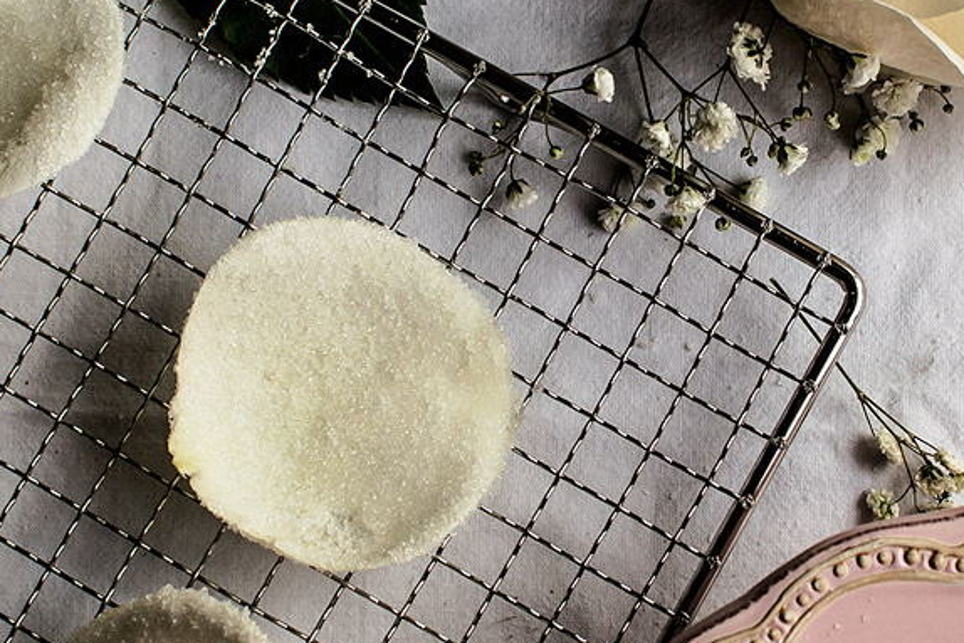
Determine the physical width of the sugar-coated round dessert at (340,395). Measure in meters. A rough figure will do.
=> Roughly 0.05 meters
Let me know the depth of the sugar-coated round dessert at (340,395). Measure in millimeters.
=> Roughly 256 millimeters
